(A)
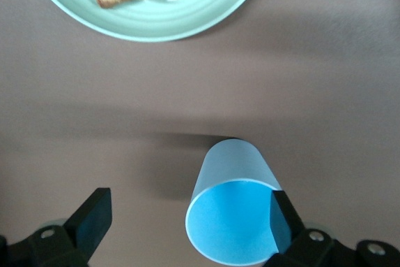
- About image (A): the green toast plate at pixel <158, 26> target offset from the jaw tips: left: 3.0 cm, up: 11.8 cm and forward: 6.1 cm
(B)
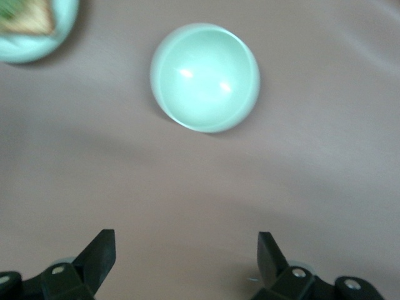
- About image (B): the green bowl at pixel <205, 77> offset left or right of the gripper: right: 1.6 cm
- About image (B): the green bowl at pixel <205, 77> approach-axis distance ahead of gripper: 21.1 cm
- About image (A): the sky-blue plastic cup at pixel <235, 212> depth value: 24.8 cm
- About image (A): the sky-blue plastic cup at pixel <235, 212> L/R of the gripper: right
